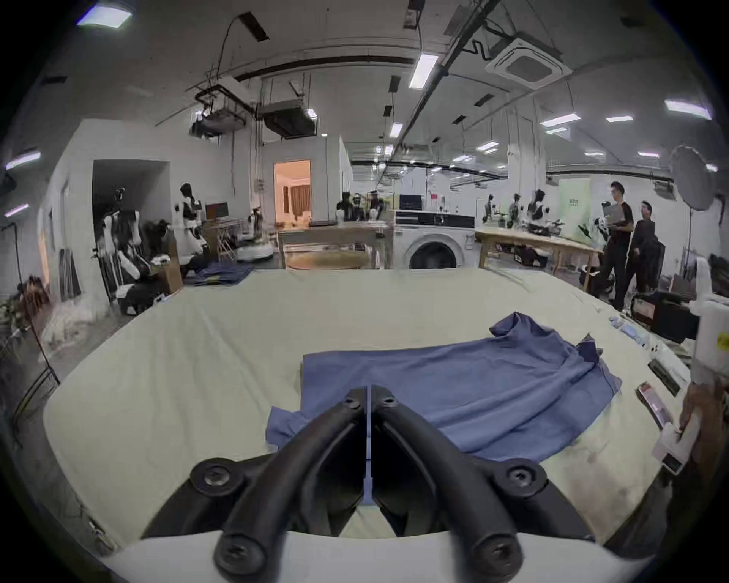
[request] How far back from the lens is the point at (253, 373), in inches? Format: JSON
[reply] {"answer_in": 13.7}
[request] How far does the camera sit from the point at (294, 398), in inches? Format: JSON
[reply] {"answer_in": 12.0}
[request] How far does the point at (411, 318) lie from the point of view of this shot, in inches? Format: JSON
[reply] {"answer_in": 22.0}
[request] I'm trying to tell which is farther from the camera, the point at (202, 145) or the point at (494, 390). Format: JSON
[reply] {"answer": "point at (202, 145)"}
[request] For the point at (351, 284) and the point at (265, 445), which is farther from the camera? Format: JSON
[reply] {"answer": "point at (351, 284)"}
